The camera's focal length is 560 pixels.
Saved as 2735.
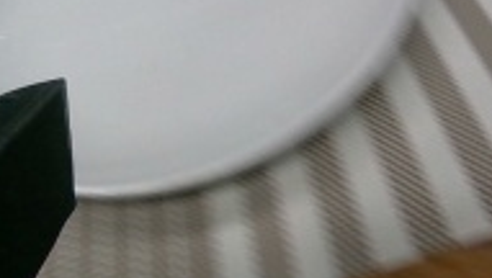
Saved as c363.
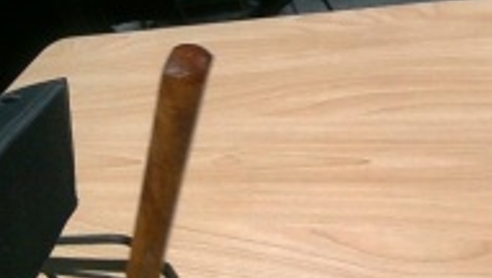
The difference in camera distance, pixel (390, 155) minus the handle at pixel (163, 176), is 22 centimetres.
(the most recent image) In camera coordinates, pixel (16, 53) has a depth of 142 centimetres.
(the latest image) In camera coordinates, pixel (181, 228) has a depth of 38 centimetres.
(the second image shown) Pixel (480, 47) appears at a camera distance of 42 centimetres.
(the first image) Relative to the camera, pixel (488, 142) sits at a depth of 18 centimetres.
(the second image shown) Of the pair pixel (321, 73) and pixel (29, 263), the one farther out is pixel (321, 73).
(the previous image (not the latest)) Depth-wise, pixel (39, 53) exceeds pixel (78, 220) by 5 centimetres.
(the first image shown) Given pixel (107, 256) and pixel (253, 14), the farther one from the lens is pixel (253, 14).
